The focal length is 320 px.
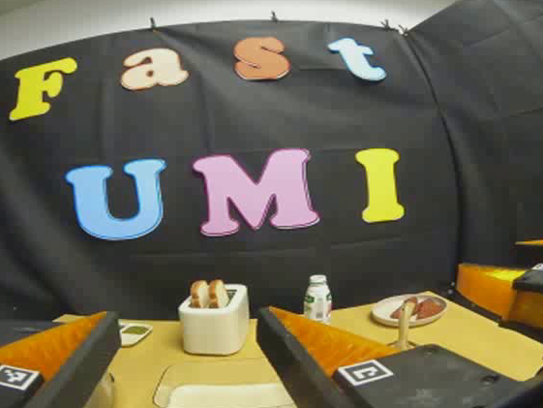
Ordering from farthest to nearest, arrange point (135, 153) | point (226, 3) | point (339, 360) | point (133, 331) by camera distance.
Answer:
point (226, 3)
point (135, 153)
point (133, 331)
point (339, 360)

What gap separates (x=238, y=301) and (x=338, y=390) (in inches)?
24.84

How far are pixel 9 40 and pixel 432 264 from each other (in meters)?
2.08

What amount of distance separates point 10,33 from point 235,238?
5.104 ft

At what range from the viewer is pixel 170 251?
2.976ft

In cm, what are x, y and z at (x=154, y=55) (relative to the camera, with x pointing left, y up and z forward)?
(37.1, 58.4, 88.8)

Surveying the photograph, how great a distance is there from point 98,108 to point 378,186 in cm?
95.9

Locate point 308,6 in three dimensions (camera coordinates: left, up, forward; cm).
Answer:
(-22.3, 91.7, 104.4)

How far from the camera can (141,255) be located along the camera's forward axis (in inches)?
34.84

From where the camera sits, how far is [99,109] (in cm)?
85.1

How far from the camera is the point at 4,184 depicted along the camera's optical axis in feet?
2.49

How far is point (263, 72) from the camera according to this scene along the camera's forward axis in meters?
0.97

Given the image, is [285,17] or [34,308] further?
[285,17]

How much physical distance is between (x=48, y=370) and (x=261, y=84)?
1.04 meters

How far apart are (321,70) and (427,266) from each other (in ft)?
2.67

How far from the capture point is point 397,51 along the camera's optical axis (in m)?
0.96

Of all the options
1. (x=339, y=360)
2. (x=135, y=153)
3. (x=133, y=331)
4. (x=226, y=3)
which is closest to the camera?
(x=339, y=360)

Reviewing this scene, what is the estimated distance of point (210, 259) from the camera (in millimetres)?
939

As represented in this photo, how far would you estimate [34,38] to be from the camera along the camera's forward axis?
0.90m

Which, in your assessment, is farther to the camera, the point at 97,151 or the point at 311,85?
the point at 311,85

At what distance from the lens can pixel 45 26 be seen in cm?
91.2

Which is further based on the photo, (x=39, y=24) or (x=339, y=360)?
(x=39, y=24)

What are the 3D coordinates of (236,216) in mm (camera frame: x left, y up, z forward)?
(107, -44, 947)
